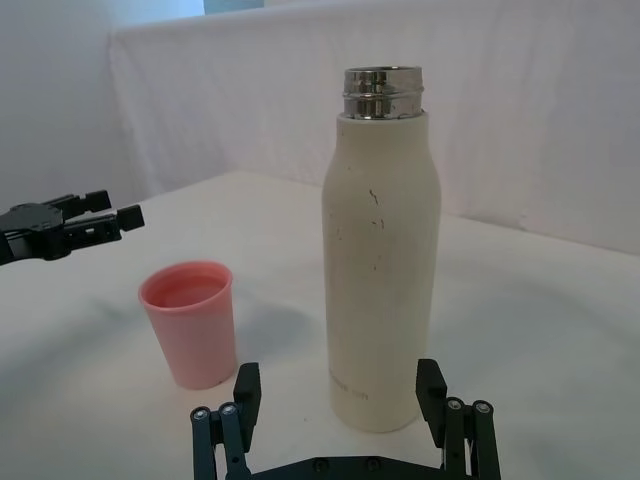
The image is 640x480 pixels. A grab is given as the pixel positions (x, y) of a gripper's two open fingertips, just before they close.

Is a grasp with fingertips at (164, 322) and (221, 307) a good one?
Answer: No

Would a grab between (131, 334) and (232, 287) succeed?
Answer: Yes

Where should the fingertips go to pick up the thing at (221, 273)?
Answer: [[132, 330], [249, 300]]

